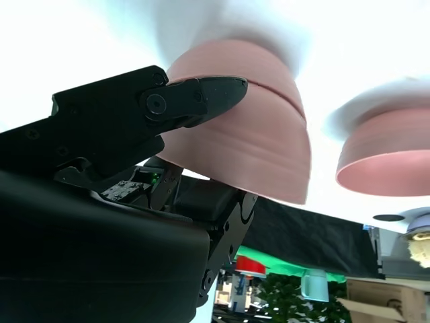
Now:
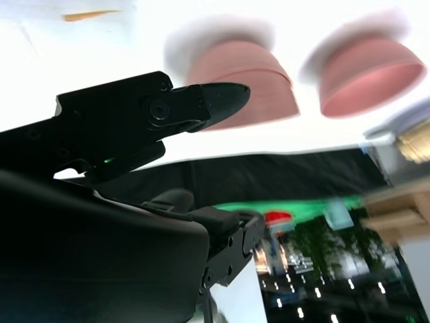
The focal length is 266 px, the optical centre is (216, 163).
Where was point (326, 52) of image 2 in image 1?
[367, 106]
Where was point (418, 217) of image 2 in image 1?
[397, 312]
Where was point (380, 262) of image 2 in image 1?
out of view
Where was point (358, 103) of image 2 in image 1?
[384, 183]
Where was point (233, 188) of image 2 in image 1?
hidden
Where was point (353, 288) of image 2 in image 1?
out of view
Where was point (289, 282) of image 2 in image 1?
[245, 321]
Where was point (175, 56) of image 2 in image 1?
[169, 42]
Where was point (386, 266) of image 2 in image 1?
out of view
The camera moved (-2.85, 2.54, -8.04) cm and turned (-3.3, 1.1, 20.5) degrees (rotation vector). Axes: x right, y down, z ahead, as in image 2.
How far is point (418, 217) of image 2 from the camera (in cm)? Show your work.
Same point in image 1: (397, 312)
Lens distortion: small
Without the rotation = (397, 312) rotated by (3.3, -1.1, -20.5) degrees = (422, 223)
Disparity in y = 223 - 217 = 6 px, too small to triangulate
Depth ≈ 168.4 cm
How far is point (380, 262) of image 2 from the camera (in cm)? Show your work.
Same point in image 1: out of view, so can't triangulate
Depth ≈ 362.7 cm
